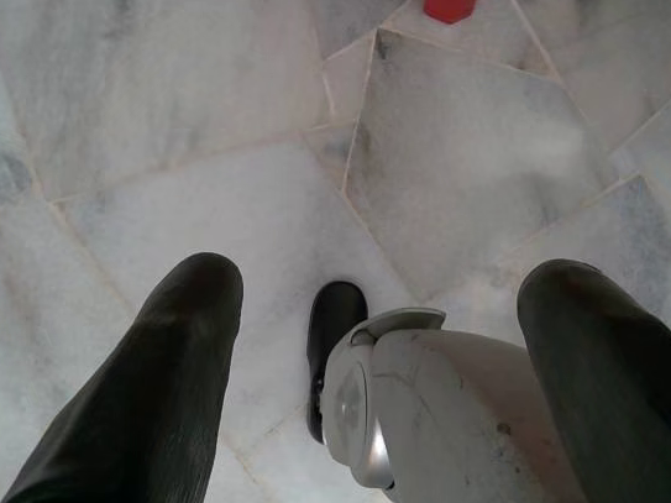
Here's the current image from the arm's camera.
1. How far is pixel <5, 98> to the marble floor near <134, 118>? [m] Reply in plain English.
In the real scene, pixel <5, 98> and the marble floor near <134, 118> are separated by 0.152 meters, point to point.
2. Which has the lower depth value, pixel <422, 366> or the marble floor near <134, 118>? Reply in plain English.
Of pixel <422, 366> and the marble floor near <134, 118>, the camera is closer to pixel <422, 366>.
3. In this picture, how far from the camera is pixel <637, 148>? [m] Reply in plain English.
In camera coordinates, pixel <637, 148> has a depth of 0.646 meters.
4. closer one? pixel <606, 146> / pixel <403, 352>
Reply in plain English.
Between pixel <403, 352> and pixel <606, 146>, the nearer to the camera turns out to be pixel <403, 352>.
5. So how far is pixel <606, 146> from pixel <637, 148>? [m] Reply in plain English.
The straight-line distance between pixel <606, 146> and pixel <637, 148> is 0.042 meters.
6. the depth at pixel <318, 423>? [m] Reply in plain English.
The photo places pixel <318, 423> at a depth of 0.613 meters.
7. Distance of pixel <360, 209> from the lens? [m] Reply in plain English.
The depth of pixel <360, 209> is 0.626 meters.
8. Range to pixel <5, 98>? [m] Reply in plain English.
The range from the camera to pixel <5, 98> is 0.612 meters.
